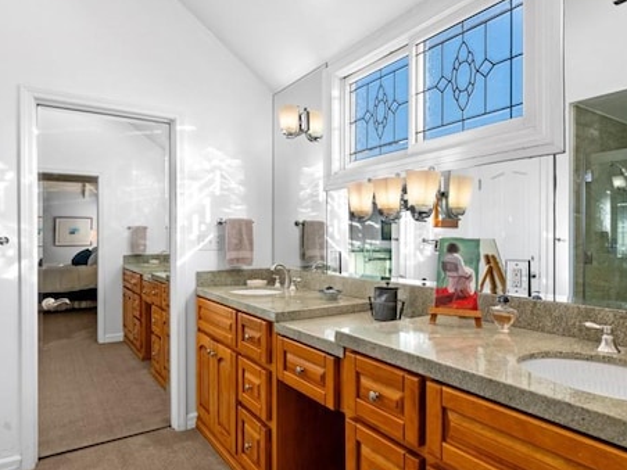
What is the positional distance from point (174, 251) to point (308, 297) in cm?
99

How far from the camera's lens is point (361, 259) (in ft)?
8.07

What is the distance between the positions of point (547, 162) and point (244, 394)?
170 centimetres

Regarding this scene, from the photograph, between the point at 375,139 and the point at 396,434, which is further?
the point at 375,139

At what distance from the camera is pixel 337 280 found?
8.40 feet

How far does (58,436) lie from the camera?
2517 mm

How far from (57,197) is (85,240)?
300 mm

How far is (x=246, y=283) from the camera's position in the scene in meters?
3.04

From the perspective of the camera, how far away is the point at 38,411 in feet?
7.95

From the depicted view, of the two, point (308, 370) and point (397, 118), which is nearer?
point (308, 370)

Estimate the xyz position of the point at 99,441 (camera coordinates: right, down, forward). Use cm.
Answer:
(-128, 124, 255)

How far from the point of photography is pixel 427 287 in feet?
6.47

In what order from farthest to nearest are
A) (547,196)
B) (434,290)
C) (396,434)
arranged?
(434,290), (547,196), (396,434)

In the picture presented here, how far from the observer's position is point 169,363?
2.86 meters

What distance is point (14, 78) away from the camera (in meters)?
2.35

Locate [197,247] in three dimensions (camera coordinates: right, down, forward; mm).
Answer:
(-778, 86, 2883)

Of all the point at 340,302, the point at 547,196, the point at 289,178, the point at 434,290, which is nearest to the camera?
the point at 547,196

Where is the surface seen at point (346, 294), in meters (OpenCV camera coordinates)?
(0.19, 0.35, 2.48)

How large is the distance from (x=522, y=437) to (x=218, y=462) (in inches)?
76.6

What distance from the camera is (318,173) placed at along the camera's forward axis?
9.09 feet

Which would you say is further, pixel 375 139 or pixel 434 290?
pixel 375 139

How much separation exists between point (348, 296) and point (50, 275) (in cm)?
177

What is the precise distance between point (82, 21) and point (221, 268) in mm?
1694
